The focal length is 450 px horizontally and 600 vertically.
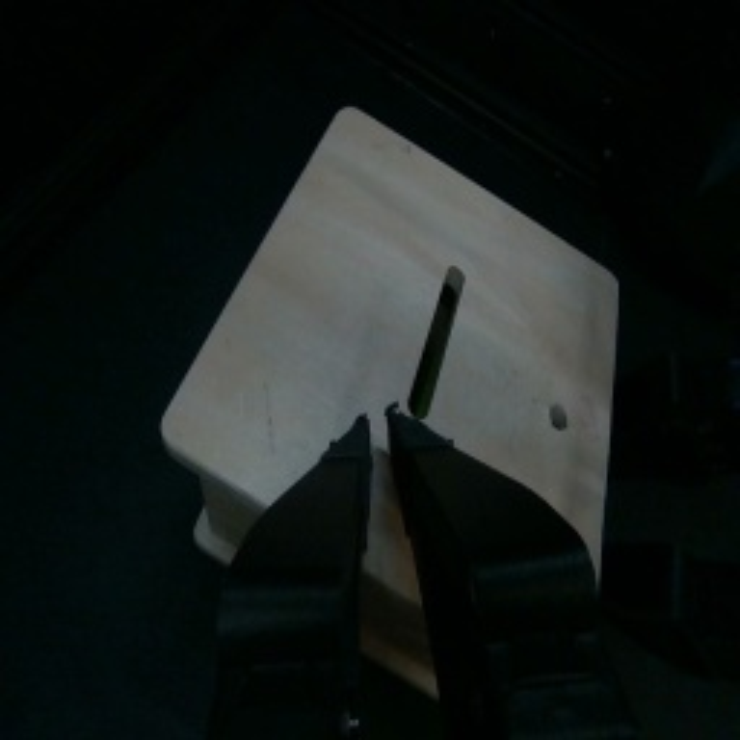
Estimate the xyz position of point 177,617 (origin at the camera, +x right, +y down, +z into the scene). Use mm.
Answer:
(-88, 87, 213)

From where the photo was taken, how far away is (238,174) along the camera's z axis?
0.323 meters

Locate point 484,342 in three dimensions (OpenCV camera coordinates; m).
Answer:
(0.047, -0.009, 0.175)

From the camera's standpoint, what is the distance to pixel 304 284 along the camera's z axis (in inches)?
6.51

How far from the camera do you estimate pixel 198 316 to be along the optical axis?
0.273 m

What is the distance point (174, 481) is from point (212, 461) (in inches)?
4.56

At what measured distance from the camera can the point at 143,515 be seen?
225mm

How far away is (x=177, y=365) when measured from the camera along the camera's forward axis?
0.259m

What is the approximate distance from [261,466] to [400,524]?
45 mm

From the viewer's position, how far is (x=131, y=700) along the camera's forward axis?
0.647 ft

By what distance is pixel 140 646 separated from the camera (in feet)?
0.674

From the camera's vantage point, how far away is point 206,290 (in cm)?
28.2

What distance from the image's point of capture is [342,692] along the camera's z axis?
0.068 m

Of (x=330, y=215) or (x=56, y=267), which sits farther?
(x=56, y=267)

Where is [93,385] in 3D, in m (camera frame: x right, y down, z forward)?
(-0.146, 0.005, 0.243)

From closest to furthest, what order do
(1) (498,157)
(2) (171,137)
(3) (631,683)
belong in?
(3) (631,683) < (2) (171,137) < (1) (498,157)

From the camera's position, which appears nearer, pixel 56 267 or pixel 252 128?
pixel 56 267

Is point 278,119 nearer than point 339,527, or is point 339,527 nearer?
point 339,527

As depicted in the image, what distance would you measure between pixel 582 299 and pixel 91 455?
24.5cm

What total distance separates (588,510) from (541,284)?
74 mm

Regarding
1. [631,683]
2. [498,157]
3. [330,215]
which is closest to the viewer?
[330,215]

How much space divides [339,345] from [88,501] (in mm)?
153

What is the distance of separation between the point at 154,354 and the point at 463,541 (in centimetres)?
22.7
